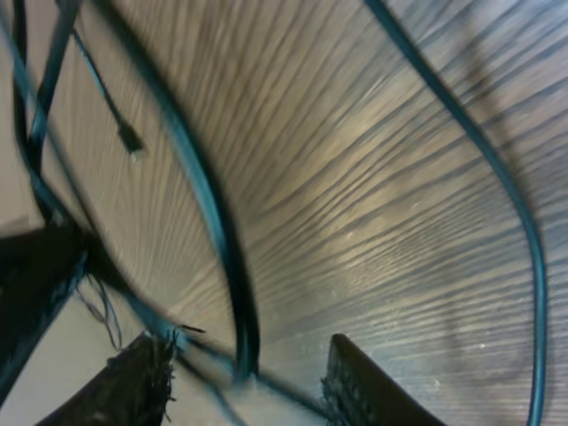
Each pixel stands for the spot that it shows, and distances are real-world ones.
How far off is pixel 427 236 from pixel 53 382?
84.4cm

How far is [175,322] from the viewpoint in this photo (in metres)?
0.440

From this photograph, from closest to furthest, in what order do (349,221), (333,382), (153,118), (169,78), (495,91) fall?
1. (333,382)
2. (495,91)
3. (349,221)
4. (169,78)
5. (153,118)

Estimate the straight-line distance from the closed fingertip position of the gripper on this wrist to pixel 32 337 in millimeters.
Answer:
68

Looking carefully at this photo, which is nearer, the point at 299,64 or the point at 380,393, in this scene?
the point at 380,393

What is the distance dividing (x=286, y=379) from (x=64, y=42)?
339 mm

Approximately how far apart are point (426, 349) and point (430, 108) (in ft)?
0.407

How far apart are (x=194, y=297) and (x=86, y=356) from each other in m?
0.583

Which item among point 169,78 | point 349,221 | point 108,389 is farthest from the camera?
point 169,78

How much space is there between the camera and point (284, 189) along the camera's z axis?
216mm

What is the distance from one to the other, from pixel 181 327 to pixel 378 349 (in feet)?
0.895

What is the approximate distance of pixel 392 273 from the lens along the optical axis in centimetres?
19.4

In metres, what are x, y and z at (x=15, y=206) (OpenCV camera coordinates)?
(-0.552, -0.014, 0.744)

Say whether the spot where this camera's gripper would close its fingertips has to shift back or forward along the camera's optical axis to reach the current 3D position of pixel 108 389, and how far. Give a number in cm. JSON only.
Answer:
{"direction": "back", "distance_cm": 3.2}

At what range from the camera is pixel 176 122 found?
254mm

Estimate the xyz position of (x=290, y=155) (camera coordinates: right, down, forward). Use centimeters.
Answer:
(0.3, -3.0, 20.2)

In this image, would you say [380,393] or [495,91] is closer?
[380,393]

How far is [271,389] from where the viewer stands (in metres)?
0.349

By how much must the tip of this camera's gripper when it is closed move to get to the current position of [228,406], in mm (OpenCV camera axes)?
(-57, 194, 354)

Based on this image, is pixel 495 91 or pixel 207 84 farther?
pixel 207 84

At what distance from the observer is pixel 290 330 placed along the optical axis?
281mm

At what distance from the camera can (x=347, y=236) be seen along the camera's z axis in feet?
0.665

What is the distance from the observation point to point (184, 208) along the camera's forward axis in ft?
0.991

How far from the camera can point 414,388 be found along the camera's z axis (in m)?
0.223

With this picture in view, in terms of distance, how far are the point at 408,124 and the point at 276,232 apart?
11.1 cm

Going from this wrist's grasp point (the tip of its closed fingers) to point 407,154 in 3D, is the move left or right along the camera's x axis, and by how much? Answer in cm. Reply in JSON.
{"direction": "right", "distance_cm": 5.8}

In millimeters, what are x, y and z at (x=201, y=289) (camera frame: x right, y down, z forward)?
(-76, 70, 348)
